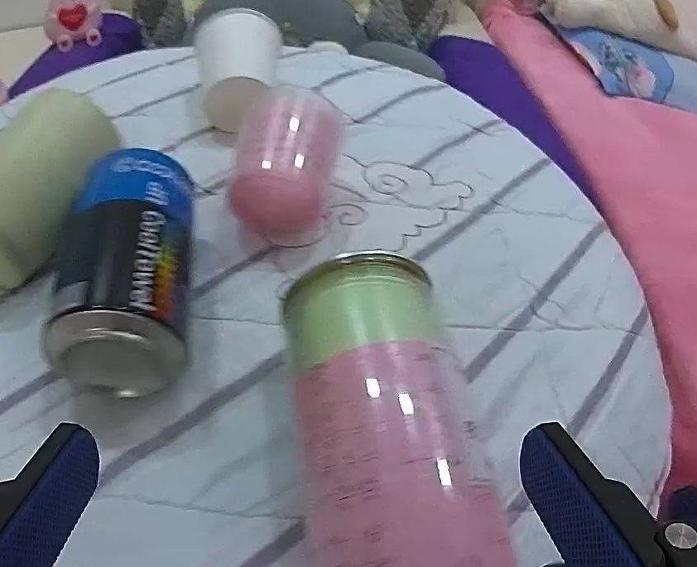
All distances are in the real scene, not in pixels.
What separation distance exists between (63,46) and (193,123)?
64.0 cm

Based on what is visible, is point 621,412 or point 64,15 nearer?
point 621,412

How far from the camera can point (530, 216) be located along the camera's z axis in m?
0.33

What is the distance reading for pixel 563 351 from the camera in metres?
0.26

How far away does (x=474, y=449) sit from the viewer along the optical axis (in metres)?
0.15

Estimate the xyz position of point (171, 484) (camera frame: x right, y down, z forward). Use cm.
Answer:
(-7.1, 8.3, 18.8)

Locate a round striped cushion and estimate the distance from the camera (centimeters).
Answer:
[169, 530], 17.5 centimeters

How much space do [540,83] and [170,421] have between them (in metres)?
0.88

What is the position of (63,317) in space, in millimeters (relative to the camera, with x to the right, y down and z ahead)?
(-108, 13, 172)

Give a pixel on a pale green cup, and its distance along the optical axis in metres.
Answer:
(27, 186), 0.221 metres

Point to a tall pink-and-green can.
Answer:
(391, 447)

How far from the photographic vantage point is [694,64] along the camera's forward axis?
0.92 meters

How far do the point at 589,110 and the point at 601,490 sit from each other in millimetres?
868

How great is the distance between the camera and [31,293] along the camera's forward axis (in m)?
0.24

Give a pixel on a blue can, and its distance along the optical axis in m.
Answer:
[126, 274], 0.187 m

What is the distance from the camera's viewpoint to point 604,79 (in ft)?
2.79

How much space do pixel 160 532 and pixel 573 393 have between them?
0.664ft

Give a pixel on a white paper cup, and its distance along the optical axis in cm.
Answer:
(233, 65), 32.9 cm

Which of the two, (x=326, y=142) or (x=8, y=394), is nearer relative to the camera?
(x=8, y=394)

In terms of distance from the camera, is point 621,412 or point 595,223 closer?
point 621,412

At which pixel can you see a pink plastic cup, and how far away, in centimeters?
[283,162], 26.0 centimeters

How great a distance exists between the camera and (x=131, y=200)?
0.21 meters

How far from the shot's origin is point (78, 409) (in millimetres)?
202
